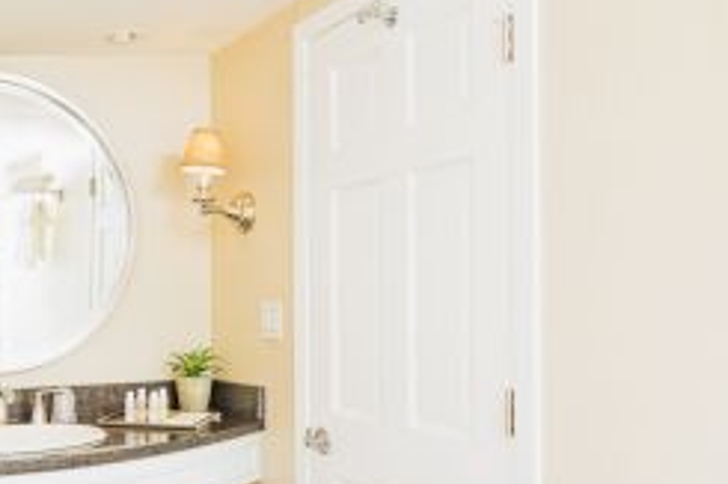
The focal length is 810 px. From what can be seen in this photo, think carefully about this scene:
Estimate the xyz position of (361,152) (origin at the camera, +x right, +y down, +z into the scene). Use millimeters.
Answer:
(-25, -227, 2176)

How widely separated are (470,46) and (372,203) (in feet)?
1.52

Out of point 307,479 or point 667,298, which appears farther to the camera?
point 307,479

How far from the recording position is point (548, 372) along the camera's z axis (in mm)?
1677

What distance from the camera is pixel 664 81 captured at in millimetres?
1523

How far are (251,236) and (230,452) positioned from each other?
2.33ft

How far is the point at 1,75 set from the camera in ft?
8.47

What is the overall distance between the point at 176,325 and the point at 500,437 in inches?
56.3

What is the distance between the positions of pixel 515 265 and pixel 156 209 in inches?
59.4

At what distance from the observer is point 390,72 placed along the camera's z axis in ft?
6.90

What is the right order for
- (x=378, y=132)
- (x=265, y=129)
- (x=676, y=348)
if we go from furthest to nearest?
(x=265, y=129) → (x=378, y=132) → (x=676, y=348)

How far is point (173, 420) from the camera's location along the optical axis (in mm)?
2560

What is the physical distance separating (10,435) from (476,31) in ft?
5.71

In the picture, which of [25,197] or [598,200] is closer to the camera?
[598,200]

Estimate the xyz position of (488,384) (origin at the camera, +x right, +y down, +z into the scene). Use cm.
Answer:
(25, 31, 180)

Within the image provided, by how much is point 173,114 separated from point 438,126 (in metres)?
1.25

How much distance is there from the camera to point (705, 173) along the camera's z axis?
1.46m

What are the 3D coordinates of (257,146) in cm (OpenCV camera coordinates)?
(-36, -30, 263)

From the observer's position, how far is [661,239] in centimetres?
151

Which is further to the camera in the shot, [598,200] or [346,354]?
[346,354]

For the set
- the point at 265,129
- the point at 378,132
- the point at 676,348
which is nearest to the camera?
the point at 676,348

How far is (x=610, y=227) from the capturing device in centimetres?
159

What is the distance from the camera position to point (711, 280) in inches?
56.6
